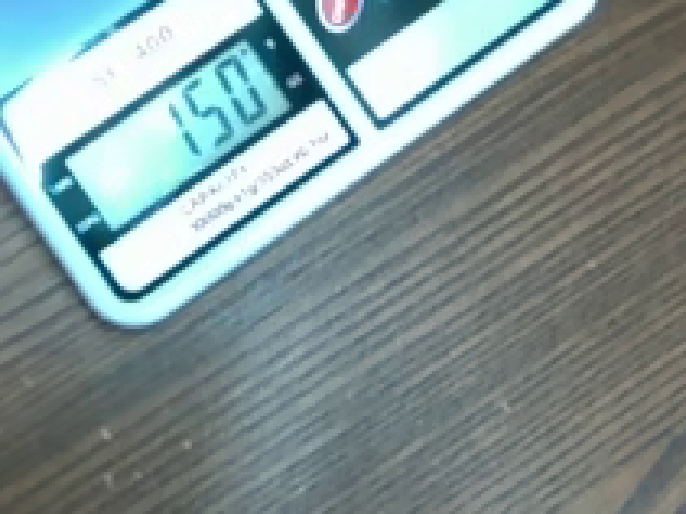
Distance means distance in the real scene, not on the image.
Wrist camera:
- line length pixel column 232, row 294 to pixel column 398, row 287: 4.1 cm
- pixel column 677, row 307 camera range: 28.3 cm
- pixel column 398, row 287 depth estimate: 26.8 cm
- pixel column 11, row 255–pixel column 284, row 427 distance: 7.8 cm
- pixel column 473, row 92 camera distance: 26.2 cm
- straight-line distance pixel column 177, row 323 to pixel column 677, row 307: 12.8 cm
